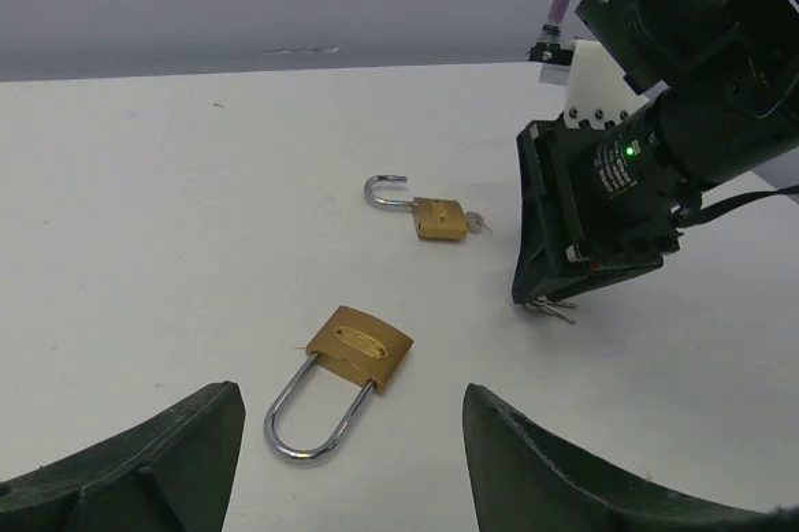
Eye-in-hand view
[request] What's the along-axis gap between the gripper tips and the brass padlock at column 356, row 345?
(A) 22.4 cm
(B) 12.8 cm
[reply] B
